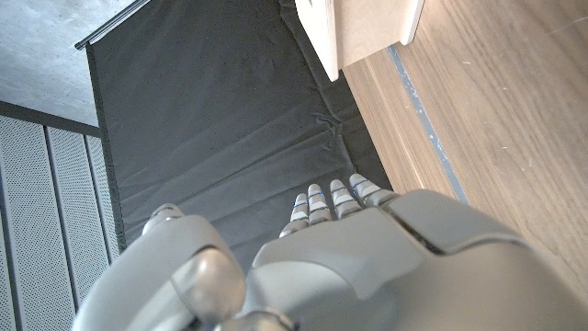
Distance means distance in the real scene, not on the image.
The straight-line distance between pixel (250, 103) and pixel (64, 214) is 125.4 cm.
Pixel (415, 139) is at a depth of 34.2 cm.
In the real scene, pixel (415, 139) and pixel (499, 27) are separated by 19.5 cm, point to point.
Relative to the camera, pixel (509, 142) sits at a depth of 18.6 cm.
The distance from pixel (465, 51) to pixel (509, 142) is 8.8 cm.
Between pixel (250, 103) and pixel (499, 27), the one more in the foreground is pixel (499, 27).
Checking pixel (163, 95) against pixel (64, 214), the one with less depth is pixel (163, 95).
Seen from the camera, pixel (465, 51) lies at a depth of 19.5 cm.
